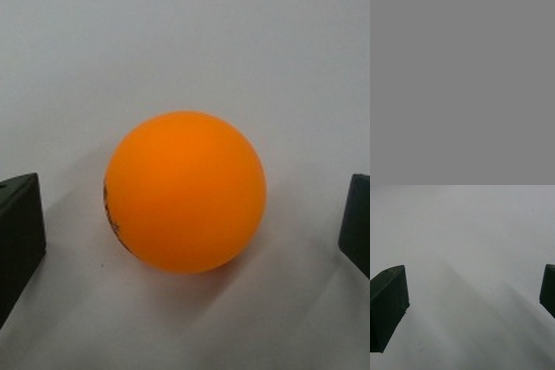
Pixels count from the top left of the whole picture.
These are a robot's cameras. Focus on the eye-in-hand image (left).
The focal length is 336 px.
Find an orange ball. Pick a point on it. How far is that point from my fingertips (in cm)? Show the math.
Where the fingertips would meet: at (187, 190), depth ≈ 11.2 cm
Orange ball: at (185, 202), depth ≈ 7.3 cm
Ahead = object depth - fingertip depth = 7.3 - 11.2 = -3.9 cm
Right of the fingertips ≈ -0.4 cm
Down from the fingertips ≈ 0.2 cm
Total distance = √(ahead² + right² + down²) = √((-3.9)² + (-0.4)² + 0.2²) = 3.9 cm
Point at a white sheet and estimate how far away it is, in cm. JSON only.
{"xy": [154, 70], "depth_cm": 13.3}
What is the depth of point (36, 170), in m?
0.113
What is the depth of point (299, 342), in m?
0.091
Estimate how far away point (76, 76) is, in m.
0.131
